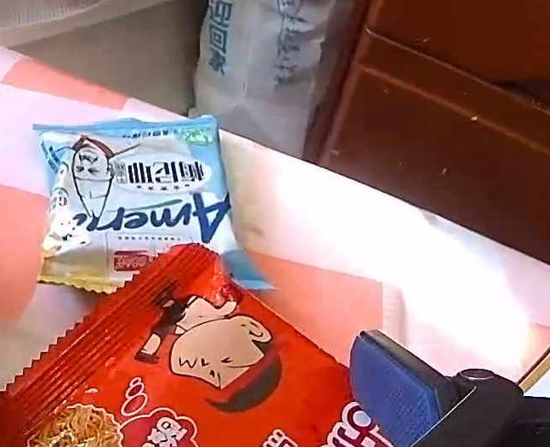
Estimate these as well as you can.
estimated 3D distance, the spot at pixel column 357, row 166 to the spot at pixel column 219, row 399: 40.4 cm
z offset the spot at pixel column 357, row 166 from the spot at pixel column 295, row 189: 27.6 cm
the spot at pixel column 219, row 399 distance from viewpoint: 13.6 cm
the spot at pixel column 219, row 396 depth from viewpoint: 13.7 cm
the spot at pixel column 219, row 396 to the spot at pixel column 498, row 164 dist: 38.5 cm
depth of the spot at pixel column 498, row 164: 46.5 cm
